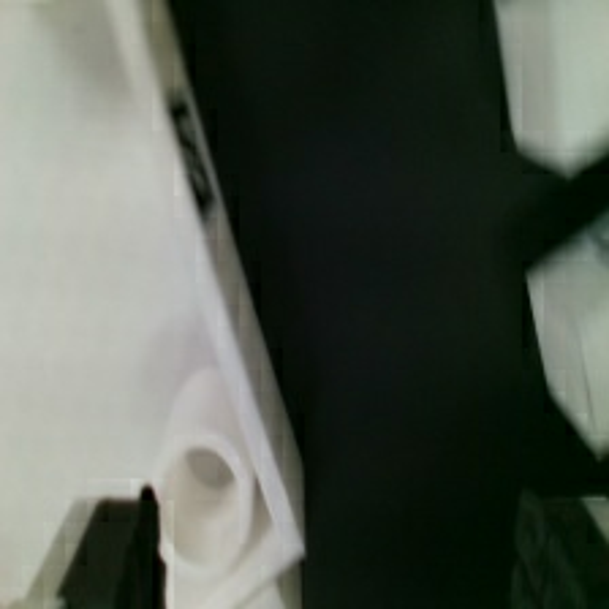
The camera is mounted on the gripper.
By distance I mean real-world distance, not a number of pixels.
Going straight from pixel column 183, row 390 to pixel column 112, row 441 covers 3 cm.
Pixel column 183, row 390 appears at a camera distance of 16 cm.
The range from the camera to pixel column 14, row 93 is 14 cm.
